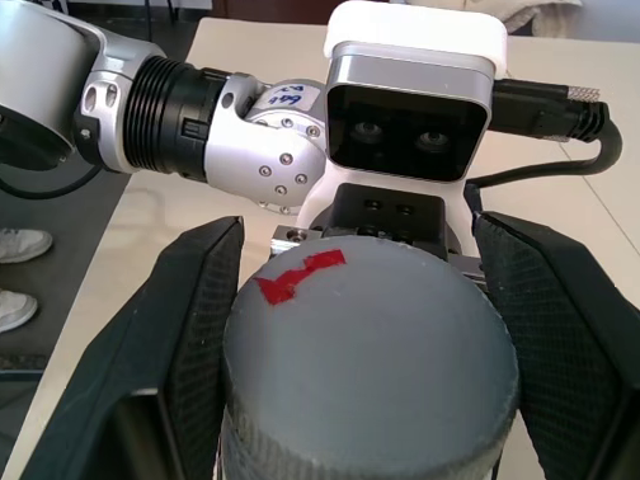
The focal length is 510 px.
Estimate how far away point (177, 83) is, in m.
0.224
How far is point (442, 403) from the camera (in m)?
0.071
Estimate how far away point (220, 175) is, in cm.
22.8
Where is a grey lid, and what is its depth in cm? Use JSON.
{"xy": [379, 376], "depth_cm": 7.3}
